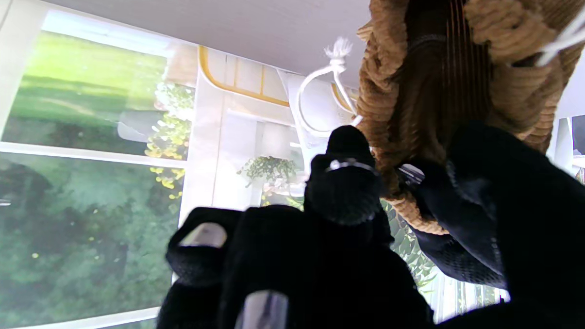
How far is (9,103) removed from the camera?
0.34 m

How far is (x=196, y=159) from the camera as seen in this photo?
43.9cm

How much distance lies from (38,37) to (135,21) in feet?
0.41

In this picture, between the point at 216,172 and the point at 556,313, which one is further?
the point at 216,172

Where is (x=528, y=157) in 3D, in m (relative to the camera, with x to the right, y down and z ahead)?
(0.058, -0.002, 0.062)

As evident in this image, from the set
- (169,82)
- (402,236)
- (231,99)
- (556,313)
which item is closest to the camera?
(556,313)

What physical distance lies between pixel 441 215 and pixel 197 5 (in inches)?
15.04

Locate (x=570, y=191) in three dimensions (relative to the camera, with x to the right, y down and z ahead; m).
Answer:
(0.060, 0.006, 0.054)

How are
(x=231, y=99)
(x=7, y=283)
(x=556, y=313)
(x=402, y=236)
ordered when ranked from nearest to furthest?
(x=556, y=313)
(x=7, y=283)
(x=231, y=99)
(x=402, y=236)

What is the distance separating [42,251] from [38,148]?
128mm

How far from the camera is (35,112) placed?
0.35 meters

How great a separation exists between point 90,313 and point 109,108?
274mm

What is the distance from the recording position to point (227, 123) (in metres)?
0.47

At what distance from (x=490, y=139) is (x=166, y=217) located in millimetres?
427

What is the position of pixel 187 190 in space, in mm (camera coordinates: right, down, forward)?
(-166, 41, 428)

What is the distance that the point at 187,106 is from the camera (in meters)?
0.44

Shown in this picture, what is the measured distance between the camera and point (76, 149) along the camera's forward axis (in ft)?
1.19

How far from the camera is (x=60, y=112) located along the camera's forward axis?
0.36 m

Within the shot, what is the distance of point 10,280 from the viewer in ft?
1.03

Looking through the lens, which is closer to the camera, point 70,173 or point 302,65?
point 70,173

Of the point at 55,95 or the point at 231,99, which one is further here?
the point at 231,99

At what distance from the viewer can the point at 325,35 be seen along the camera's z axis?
399 millimetres

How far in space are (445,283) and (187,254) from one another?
940mm
